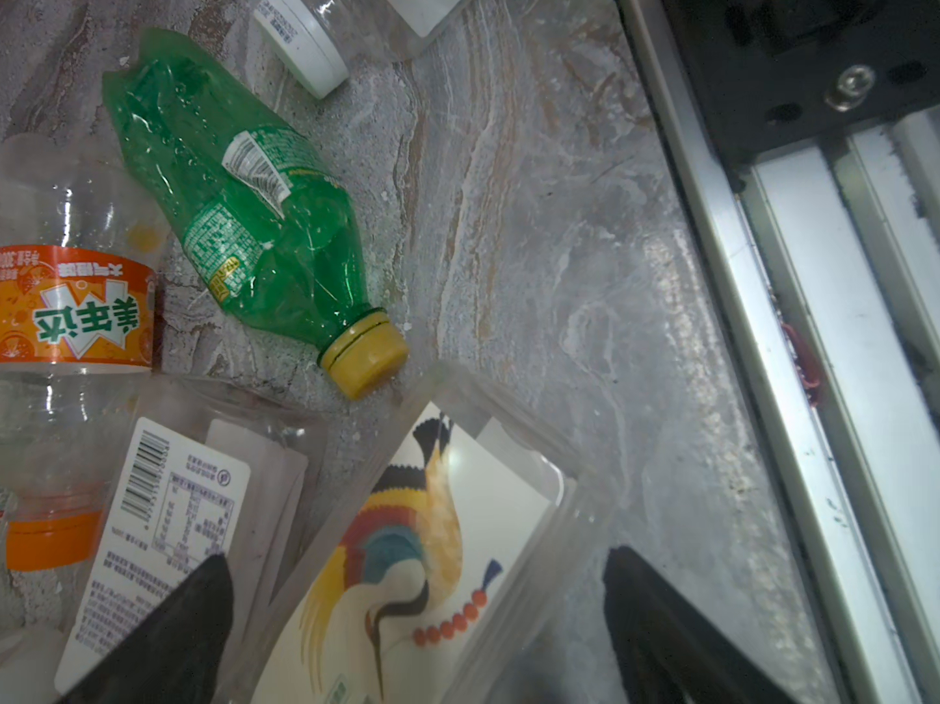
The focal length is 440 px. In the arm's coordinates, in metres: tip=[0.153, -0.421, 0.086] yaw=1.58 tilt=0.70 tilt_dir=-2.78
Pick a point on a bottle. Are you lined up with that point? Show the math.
Bottle: at (242, 186)
Where the gripper would land if lowered vertically: (431, 557)
Gap right in the picture ≈ -0.078 m
Gap up in the picture ≈ 0.110 m
Picture right, in the arm's axes = (cos(yaw), sin(yaw)) = (cos(1.58), sin(1.58)) = (-0.009, 1.000)
Picture up, in the arm's axes = (-sin(yaw), cos(yaw)) = (-1.000, -0.009)
Move = gap right * picture right + gap up * picture up = -0.078 * (-0.009, 1.000) + 0.110 * (-1.000, -0.009) = (-0.109, -0.079) m
Goal = tip + move = (0.153, -0.421) + (-0.109, -0.079) = (0.044, -0.500) m
Distance to move = sqrt((-0.109)^2 + (-0.079)^2) = 0.135 m
Lined up (within 0.02 m)? 0.135 >= 0.02, so no
